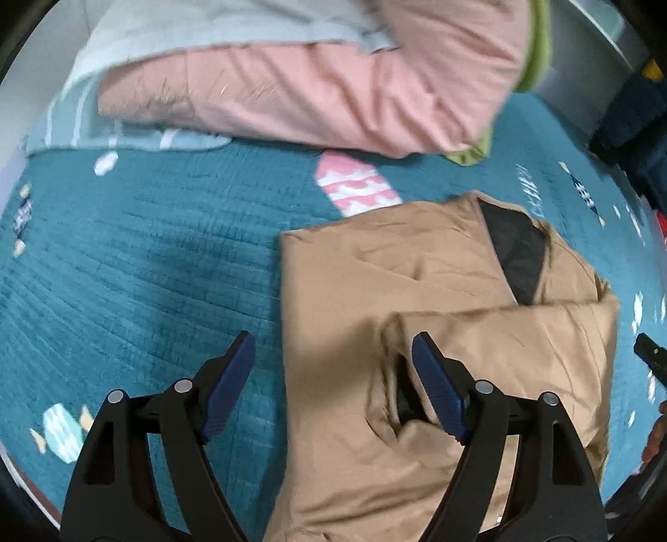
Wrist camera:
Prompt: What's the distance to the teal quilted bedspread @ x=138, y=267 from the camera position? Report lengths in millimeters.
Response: Around 181 millimeters

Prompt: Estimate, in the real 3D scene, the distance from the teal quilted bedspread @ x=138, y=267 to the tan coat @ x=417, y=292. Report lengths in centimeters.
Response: Around 23.2 centimeters

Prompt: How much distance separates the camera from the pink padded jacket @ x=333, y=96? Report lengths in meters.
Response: Around 0.178 meters

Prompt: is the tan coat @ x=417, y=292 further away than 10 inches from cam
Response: No

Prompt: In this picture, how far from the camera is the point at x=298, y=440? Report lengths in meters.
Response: Around 0.129 meters

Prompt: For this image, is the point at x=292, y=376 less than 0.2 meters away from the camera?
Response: Yes

